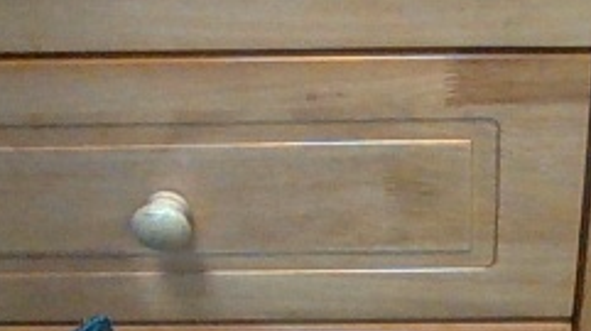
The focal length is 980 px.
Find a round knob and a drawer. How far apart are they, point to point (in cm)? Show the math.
Round knob: pixel (163, 224), depth ~ 42.5 cm
Drawer: pixel (337, 187), depth ~ 43.6 cm
Difference in the image plane ~ 7.7 cm
Depth difference = 43.6 - 42.5 = 1.1 cm
Total distance = sqrt(difference in the image plane**2 + depth difference**2) = sqrt(7.7**2 + 1.1**2) = 7.8 cm
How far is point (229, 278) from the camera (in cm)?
46.3
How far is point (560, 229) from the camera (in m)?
0.448
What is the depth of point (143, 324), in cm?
48.2
